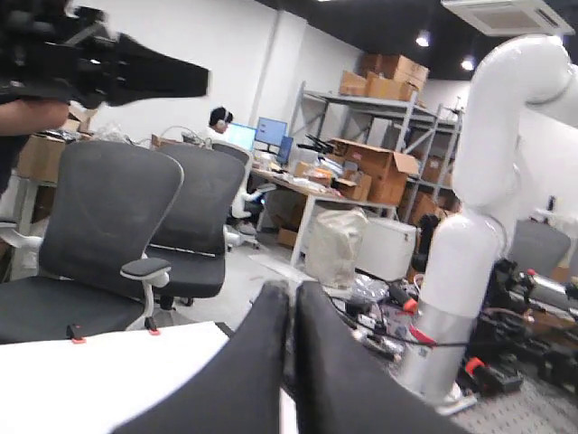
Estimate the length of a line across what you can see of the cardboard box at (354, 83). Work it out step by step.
True size ~ 32.9 cm
Edges: (341, 82), (365, 85)
Apparent size = sqrt((365 - 341)**2 + (85 - 82)**2) = 24 px
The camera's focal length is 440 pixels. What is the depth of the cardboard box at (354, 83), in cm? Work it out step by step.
Depth = focal length * true size / apparent size = 440 * 32.9 / 24 = 603.2 cm
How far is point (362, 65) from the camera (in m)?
6.380
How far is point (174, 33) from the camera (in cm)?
477.0
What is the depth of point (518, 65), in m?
0.667
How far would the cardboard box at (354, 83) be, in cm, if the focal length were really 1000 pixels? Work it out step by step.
Depth = focal length * true size / apparent size = 1000 * 32.9 / 24 = 1370.8 cm
